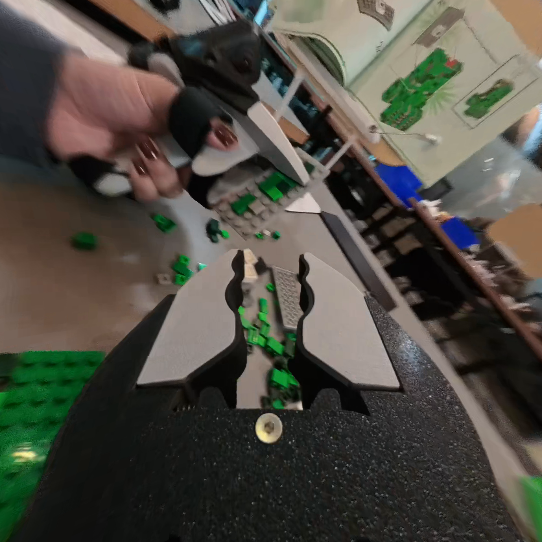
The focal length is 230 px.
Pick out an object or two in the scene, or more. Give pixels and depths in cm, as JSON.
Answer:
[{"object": "open instruction booklet", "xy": [425, 73], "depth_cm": 31.4}, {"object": "green baseplate", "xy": [35, 396], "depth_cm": 10.1}]

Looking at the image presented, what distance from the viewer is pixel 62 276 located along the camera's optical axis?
0.448ft

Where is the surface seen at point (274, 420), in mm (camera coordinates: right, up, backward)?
(1, -34, -51)

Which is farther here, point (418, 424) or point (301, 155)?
point (301, 155)

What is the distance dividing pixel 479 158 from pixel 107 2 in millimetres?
4125

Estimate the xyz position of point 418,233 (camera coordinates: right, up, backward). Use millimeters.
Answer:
(976, 252, -1508)

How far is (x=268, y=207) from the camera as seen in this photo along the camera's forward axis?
0.499ft

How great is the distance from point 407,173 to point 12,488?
2.083 m

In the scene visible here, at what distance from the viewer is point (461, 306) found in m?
1.341

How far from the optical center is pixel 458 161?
0.323m

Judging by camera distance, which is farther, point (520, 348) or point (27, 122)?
point (520, 348)

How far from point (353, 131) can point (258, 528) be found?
0.438 meters

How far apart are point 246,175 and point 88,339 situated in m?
0.146

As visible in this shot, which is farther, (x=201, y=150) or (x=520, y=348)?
(x=520, y=348)

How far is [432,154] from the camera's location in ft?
1.082

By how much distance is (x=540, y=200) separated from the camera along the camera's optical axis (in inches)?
104.14

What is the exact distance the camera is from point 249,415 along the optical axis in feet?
0.169

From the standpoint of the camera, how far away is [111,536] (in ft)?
0.119
